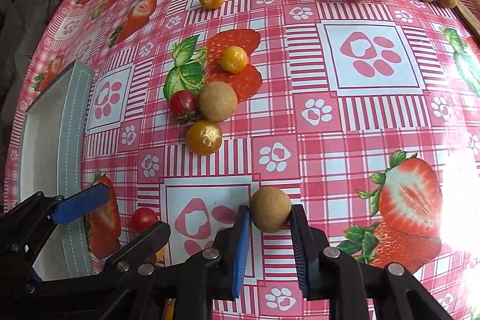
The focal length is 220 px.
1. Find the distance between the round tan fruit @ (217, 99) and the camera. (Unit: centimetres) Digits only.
12.4
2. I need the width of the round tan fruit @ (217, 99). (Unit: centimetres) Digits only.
2.5
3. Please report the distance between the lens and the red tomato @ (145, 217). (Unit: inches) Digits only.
5.0
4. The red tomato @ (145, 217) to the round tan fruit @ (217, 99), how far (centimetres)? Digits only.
9.4
